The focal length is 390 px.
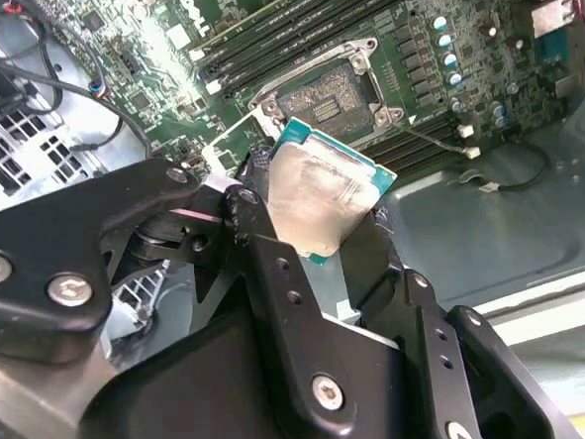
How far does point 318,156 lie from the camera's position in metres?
0.137

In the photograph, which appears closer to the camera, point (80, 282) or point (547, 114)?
point (80, 282)

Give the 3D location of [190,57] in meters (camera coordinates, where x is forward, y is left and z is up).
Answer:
(0.278, 0.073, 0.115)

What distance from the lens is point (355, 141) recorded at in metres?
0.311

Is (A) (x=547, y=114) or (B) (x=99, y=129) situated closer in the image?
(A) (x=547, y=114)

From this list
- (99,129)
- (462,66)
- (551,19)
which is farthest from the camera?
(99,129)

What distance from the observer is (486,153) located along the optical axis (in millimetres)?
318

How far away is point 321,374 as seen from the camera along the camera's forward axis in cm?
6.5

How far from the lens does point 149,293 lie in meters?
0.349

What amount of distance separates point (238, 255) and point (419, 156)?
0.260m

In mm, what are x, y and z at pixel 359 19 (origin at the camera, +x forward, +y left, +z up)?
(262, -45, 133)

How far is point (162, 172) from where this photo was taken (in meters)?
0.101

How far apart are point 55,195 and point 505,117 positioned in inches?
12.48

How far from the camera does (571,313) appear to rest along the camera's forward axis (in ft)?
0.686

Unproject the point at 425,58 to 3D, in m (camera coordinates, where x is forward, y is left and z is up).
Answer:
(0.278, -0.093, 0.113)

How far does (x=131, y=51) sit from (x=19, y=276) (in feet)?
0.866

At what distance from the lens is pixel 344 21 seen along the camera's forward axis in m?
0.264

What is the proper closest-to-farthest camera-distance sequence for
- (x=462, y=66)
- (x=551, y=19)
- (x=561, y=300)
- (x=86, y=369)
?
(x=86, y=369), (x=561, y=300), (x=551, y=19), (x=462, y=66)

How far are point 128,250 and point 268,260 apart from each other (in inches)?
1.48

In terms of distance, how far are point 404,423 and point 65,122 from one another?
13.57 inches

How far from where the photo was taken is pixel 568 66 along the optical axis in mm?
268

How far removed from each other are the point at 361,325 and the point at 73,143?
306mm

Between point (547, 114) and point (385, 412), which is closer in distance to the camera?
point (385, 412)
